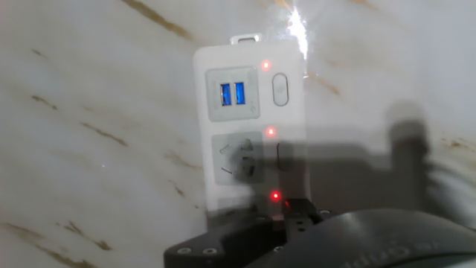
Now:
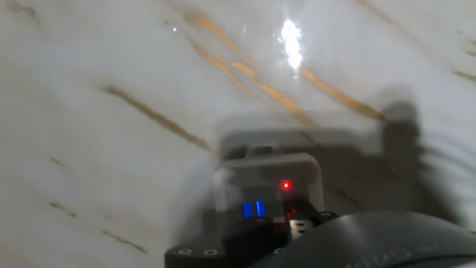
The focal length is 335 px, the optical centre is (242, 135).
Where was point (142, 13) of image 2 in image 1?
out of view
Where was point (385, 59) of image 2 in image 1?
out of view
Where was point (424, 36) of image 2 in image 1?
out of view
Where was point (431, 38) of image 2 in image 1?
out of view
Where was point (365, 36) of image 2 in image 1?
out of view
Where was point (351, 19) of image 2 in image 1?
out of view
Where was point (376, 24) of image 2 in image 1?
out of view
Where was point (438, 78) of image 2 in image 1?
out of view
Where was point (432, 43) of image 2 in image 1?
out of view
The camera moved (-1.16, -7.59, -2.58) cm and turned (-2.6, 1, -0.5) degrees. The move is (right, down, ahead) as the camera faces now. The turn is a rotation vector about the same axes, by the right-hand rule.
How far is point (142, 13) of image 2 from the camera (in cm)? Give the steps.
In image 1: out of view, so can't triangulate
Depth by eye ≈ 22.6 cm
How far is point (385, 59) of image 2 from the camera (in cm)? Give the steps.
In image 1: out of view, so can't triangulate
Depth by eye ≈ 22.4 cm
